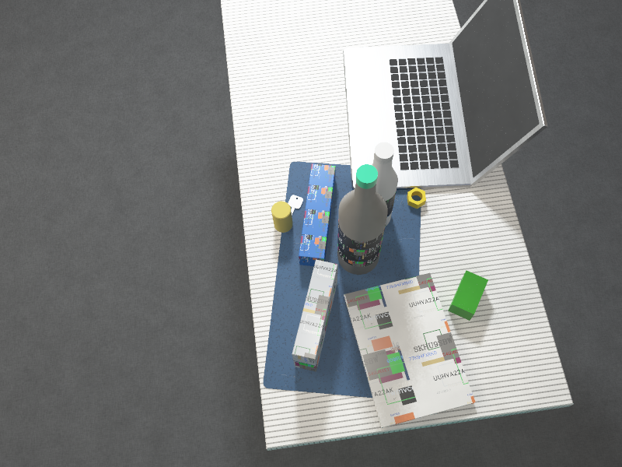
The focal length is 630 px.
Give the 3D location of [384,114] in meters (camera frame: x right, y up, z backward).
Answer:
(0.146, 0.236, -1.257)

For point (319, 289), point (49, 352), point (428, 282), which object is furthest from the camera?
point (49, 352)

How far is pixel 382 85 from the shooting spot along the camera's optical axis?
1.29 metres

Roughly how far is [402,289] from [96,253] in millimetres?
1228

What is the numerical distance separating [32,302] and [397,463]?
1191 millimetres

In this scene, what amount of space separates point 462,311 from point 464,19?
5.252 feet

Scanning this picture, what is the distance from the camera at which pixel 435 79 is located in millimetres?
1287

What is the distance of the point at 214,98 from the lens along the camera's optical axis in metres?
2.23

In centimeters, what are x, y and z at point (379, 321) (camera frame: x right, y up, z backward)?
(11.7, -15.2, -108.6)

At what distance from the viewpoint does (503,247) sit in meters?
1.15

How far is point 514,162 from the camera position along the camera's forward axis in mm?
2093

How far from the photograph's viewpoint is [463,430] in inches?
69.04

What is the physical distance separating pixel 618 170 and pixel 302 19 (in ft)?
4.15

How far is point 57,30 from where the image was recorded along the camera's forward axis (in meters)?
2.38

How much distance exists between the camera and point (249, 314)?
1.91 m

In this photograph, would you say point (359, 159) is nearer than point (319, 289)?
No

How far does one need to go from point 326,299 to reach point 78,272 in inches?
47.93

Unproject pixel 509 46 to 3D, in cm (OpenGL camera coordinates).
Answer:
(35.3, 33.3, -112.3)

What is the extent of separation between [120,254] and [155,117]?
516 millimetres

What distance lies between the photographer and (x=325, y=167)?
1176 millimetres

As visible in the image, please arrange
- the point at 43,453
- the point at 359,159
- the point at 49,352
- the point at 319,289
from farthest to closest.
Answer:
the point at 49,352 → the point at 43,453 → the point at 359,159 → the point at 319,289

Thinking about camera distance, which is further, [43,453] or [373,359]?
[43,453]
